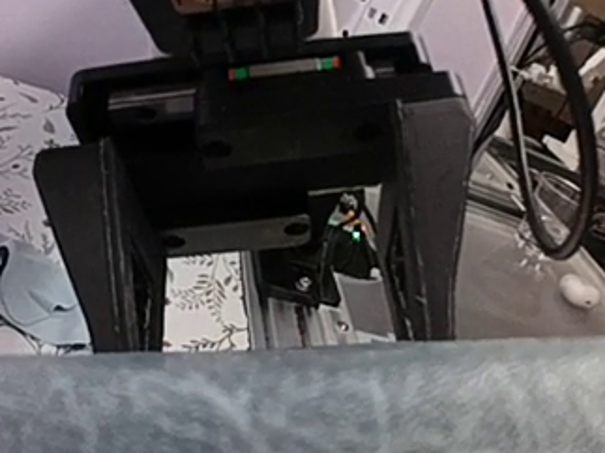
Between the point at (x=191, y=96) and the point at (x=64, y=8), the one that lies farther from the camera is the point at (x=64, y=8).
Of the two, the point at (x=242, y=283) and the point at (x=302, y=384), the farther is the point at (x=242, y=283).
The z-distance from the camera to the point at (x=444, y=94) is 158 mm.
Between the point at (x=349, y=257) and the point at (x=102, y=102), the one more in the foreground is the point at (x=102, y=102).
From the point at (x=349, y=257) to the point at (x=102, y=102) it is 428 mm.
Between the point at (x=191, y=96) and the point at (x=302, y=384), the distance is 116 mm.
